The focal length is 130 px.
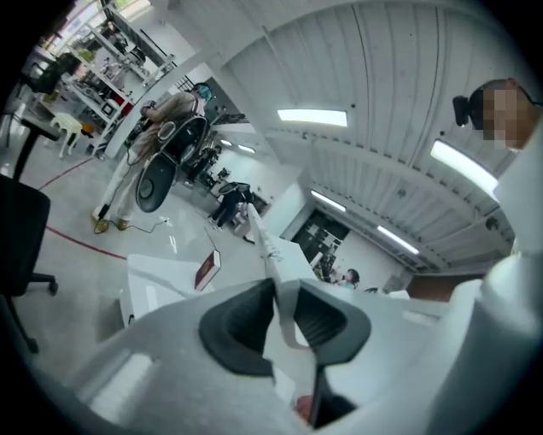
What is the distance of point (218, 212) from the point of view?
2.82m

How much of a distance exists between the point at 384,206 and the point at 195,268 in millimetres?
3620

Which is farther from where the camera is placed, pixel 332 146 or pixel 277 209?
pixel 277 209

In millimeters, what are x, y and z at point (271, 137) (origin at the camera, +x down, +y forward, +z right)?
(-2047, 2977, -6)

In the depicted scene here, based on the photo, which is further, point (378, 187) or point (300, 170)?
point (300, 170)

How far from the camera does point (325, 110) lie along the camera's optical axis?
123.7 cm

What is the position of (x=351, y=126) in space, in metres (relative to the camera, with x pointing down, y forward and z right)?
(-1.405, 1.538, 1.215)

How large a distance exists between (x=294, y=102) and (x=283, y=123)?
2.402ft

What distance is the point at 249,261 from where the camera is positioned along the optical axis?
262.9 centimetres

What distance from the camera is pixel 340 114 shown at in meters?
1.15

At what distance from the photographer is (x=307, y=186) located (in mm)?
4107

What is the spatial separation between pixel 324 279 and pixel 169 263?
1.84 m

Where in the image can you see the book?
[273,254]

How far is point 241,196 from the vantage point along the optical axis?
2732mm

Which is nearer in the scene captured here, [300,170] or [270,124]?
[270,124]

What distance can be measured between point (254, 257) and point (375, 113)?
340.9 cm

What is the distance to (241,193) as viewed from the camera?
8.830 feet

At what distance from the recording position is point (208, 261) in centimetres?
73.7
